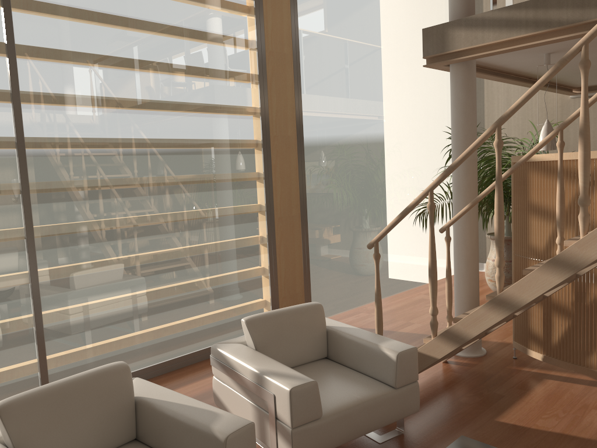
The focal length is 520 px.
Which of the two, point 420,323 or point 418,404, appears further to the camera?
point 420,323

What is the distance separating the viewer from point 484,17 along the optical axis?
150 inches

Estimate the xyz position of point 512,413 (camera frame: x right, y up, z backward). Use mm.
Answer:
(1366, -1210, -3297)

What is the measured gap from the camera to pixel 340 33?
5662mm

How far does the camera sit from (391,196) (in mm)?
6431

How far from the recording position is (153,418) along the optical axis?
2.34 meters

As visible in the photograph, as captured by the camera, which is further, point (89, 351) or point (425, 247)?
point (425, 247)

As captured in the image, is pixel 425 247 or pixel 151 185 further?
pixel 425 247

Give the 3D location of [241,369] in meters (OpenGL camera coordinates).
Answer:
(-0.32, -0.80, -2.86)

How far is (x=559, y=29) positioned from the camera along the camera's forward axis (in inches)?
137

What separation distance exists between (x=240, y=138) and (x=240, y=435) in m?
3.12

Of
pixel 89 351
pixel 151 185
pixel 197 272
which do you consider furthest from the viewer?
pixel 197 272

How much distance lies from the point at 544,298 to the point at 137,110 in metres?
3.29

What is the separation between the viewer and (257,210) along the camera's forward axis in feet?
16.1

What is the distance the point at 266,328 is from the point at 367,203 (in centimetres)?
325

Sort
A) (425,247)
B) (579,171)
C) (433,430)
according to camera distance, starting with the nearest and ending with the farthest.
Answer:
1. (579,171)
2. (433,430)
3. (425,247)

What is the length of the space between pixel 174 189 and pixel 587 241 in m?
3.02

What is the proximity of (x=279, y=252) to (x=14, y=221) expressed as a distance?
2407 mm

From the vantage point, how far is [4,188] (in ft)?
11.2

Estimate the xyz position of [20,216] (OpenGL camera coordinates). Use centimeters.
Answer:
(-187, 5, -349)

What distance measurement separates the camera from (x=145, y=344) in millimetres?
4138

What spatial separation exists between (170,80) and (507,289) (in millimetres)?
3004

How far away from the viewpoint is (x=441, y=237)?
7.31m
